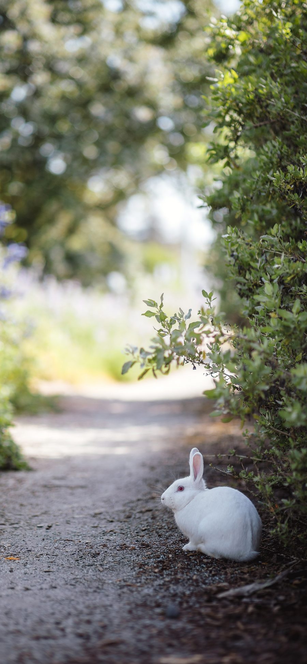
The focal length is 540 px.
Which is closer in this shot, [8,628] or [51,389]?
[8,628]

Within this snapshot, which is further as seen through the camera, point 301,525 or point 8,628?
point 301,525

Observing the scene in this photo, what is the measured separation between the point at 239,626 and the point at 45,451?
4407 millimetres

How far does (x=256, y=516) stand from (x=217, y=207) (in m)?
2.17

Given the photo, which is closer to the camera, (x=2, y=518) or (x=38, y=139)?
(x=2, y=518)

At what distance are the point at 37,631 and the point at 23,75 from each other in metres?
15.8

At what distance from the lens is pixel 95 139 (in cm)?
1581

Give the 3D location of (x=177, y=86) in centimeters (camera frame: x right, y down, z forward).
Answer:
(65, -666, 1459)

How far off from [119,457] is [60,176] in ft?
40.0

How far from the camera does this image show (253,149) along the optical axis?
147 inches

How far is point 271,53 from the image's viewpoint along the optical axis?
3.65 m

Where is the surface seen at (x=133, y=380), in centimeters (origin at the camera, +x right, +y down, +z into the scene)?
(-55, 131, 1461)

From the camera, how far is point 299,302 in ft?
7.70

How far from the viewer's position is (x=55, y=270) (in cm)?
1927

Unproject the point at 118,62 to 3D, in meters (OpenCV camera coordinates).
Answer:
(-1.00, -7.71, 15.42)

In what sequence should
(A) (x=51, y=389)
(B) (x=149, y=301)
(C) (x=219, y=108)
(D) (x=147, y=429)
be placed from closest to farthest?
1. (B) (x=149, y=301)
2. (C) (x=219, y=108)
3. (D) (x=147, y=429)
4. (A) (x=51, y=389)

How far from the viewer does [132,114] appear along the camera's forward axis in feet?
51.9

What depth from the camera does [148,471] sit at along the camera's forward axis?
5.23 m

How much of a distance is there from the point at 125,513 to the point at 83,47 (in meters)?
14.2

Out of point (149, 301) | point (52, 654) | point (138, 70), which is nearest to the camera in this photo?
point (52, 654)

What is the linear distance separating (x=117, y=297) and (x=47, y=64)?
7466 millimetres

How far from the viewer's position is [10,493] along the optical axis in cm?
447

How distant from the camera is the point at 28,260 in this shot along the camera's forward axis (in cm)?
1878
